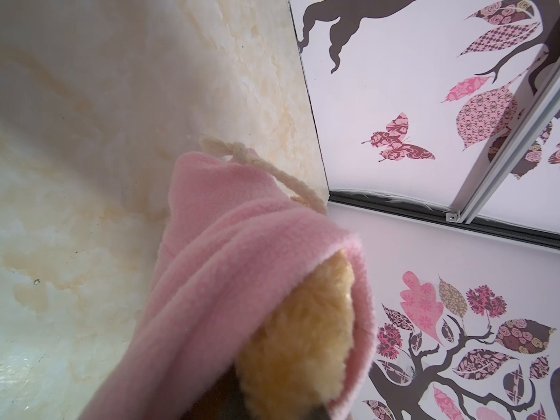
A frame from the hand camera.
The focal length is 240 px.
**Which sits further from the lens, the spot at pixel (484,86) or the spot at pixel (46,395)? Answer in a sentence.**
I'd go with the spot at pixel (484,86).

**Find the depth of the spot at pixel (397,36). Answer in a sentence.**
Its depth is about 43.5 cm.

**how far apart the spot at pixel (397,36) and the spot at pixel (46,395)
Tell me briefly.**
Straight line: 64.9 cm.

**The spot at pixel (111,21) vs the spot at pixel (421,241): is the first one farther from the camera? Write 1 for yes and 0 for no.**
0

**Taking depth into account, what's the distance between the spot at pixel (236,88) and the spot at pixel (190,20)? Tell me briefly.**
Close to 9.4 cm.

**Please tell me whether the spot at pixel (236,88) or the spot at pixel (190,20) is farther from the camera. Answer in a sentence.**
The spot at pixel (236,88) is more distant.

